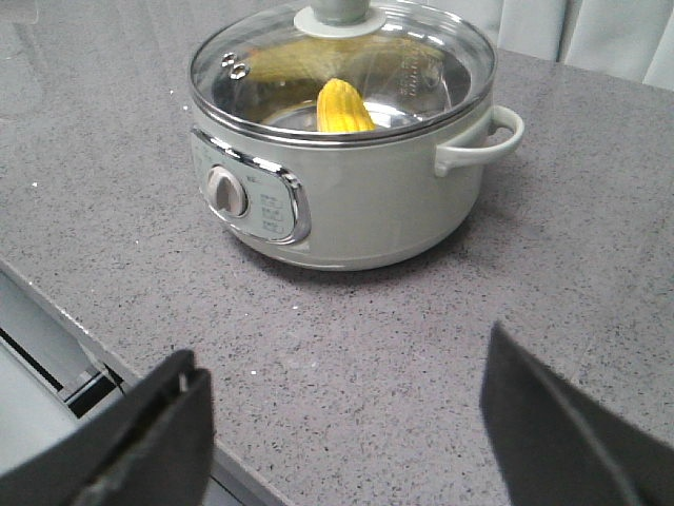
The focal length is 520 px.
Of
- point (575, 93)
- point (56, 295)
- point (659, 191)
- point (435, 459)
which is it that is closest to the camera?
point (435, 459)

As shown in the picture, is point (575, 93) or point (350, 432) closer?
point (350, 432)

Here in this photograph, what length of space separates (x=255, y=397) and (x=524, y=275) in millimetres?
234

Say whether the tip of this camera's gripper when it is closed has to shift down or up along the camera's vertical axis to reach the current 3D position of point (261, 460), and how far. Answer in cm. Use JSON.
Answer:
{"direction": "down", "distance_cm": 10.3}

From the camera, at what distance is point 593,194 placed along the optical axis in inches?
19.49

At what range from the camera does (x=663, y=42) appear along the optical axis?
0.61 metres

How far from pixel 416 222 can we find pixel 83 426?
321 mm

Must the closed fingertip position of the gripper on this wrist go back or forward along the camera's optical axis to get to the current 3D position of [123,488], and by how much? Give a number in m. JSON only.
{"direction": "back", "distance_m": 0.048}

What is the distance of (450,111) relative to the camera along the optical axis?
343mm

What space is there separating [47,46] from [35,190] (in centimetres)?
38.0

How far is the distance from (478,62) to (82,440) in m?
0.39

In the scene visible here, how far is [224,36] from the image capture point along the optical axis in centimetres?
45.4

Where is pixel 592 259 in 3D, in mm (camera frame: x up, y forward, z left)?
(-16, 433, -215)

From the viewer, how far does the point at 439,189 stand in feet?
1.23

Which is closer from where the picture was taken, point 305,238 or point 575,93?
point 305,238

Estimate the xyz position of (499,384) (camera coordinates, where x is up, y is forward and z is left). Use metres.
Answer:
(-0.025, 0.092, -0.029)

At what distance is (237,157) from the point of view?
35.7 cm

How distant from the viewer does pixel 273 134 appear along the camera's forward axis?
1.105 ft

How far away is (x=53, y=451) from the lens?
2.93 inches

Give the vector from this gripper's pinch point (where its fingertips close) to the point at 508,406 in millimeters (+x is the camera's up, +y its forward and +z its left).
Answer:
(5, -32, -25)

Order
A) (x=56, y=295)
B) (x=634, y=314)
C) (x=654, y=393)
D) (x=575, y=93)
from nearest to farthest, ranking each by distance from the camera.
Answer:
(x=654, y=393) < (x=634, y=314) < (x=56, y=295) < (x=575, y=93)

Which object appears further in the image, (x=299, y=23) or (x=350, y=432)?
(x=299, y=23)

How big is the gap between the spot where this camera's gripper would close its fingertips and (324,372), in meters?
0.26

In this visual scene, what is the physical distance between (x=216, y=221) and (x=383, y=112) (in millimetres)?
193

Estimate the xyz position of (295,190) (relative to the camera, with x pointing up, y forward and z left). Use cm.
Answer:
(3.4, 34.9, 2.6)

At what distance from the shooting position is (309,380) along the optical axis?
36.0cm

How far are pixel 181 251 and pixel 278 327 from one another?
0.13 metres
